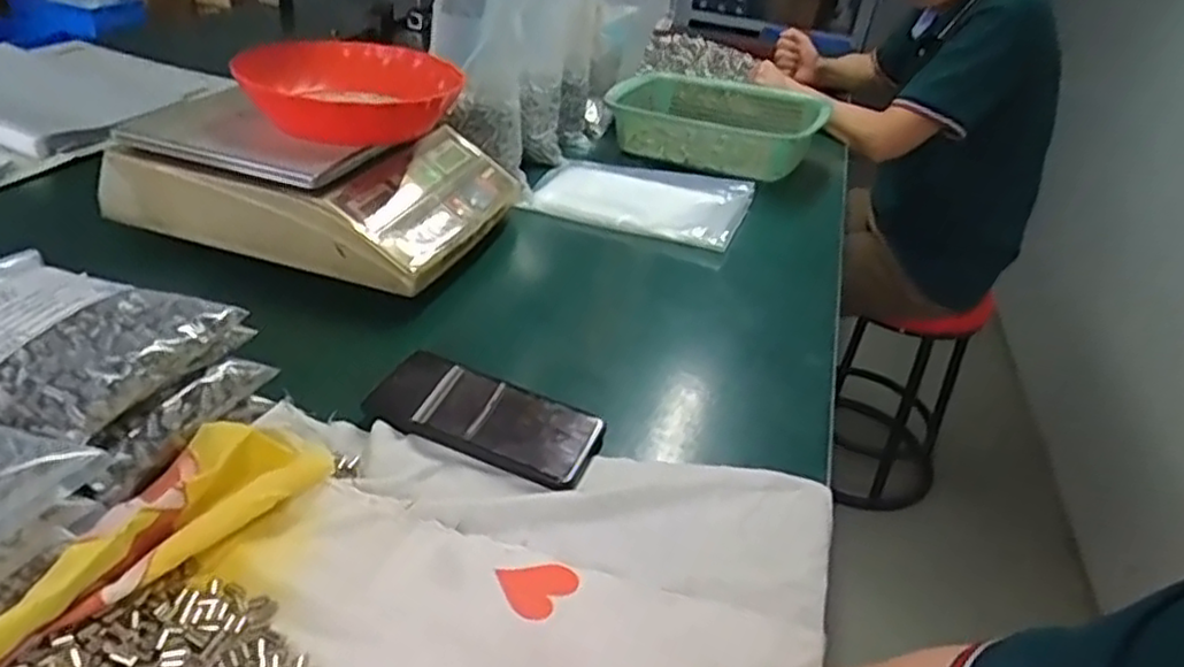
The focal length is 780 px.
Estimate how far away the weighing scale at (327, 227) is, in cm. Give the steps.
Edge pixels: (111, 133), (494, 227)
Real span: about 40.7 cm
Apparent span = sqrt((494 - 111)^2 + (227 - 133)^2) = 394 px
Distance from the camera = focal length * real span / apparent span = 780 * 40.7 / 394 = 80.6 cm
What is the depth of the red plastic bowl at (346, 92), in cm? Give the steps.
Edge pixels: (228, 69), (462, 91)
Real span: about 23.2 cm
Apparent span = sqrt((462 - 228)^2 + (91 - 69)^2) = 235 px
Distance from the camera = focal length * real span / apparent span = 780 * 23.2 / 235 = 77.0 cm
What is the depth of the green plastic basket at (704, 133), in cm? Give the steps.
Edge pixels: (603, 100), (813, 139)
Real span: about 30.9 cm
Apparent span = sqrt((813 - 603)^2 + (139 - 100)^2) = 214 px
Distance from the camera = focal length * real span / apparent span = 780 * 30.9 / 214 = 112.6 cm
